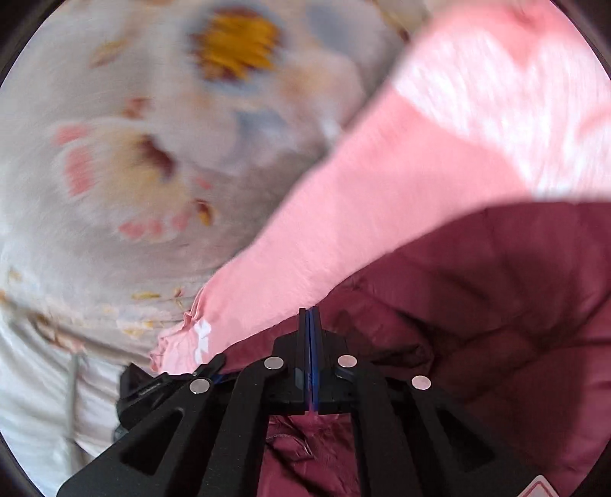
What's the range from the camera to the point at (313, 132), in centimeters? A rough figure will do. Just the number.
21
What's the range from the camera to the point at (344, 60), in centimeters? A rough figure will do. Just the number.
15
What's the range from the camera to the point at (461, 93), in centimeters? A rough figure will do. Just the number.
12
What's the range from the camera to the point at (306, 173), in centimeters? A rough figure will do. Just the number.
26
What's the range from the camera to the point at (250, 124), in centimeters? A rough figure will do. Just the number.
18
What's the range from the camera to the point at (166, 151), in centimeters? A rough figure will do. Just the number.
17
